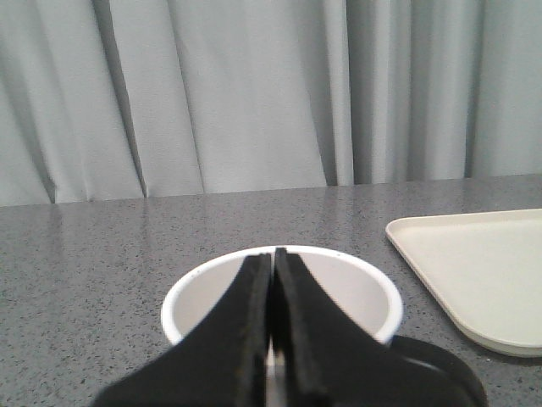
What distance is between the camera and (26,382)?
0.26 metres

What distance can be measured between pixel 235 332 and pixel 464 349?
9.37 inches

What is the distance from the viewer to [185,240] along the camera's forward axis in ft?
1.53

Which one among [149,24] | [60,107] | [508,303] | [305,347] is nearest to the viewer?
[305,347]

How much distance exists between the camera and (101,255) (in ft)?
1.44

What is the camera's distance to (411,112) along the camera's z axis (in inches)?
26.03

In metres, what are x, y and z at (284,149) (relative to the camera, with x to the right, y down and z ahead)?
(0.020, -0.053, 0.628)

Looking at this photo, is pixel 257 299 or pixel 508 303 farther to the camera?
pixel 508 303

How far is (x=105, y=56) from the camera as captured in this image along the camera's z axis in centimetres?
59.0

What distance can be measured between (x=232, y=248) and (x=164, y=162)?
0.24 m

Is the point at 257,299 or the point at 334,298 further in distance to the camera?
the point at 334,298

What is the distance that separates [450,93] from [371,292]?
495mm

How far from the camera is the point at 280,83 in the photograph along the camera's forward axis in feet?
1.96

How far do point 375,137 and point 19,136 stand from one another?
1.741 ft

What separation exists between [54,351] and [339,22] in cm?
51.4

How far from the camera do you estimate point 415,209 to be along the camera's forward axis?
1.705 feet

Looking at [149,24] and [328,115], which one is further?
[328,115]

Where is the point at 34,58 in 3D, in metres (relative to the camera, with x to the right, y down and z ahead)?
(-0.330, -0.175, 0.582)

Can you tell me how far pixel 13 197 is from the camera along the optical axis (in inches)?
25.12

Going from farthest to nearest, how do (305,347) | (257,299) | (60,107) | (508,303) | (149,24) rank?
(60,107) → (149,24) → (508,303) → (257,299) → (305,347)

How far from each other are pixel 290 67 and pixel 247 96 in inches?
2.89

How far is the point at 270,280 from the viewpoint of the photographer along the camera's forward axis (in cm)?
10.8

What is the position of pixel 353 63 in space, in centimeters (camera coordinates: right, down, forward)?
(12.3, -18.3, 62.7)
